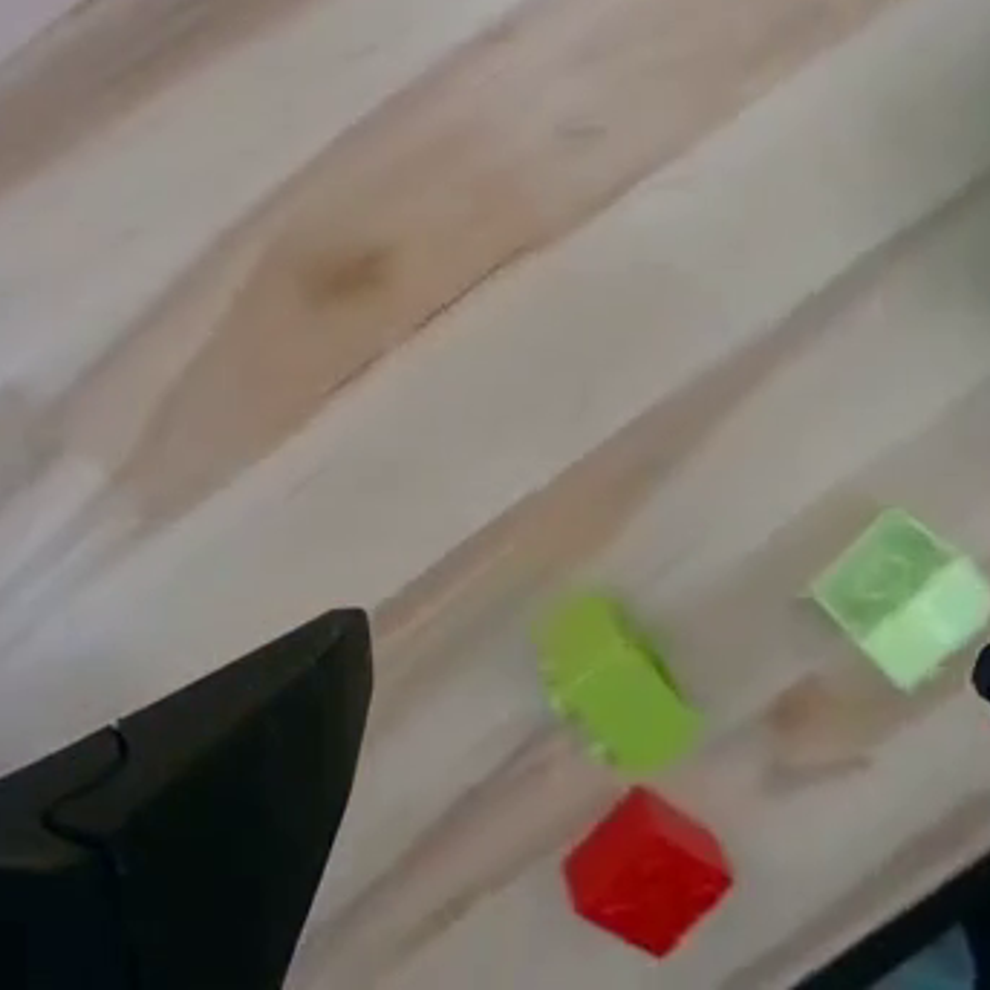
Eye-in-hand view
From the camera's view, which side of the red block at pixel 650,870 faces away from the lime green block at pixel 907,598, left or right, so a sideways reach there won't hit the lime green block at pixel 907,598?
Left.

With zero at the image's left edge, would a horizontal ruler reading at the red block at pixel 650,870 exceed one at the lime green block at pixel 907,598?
No.

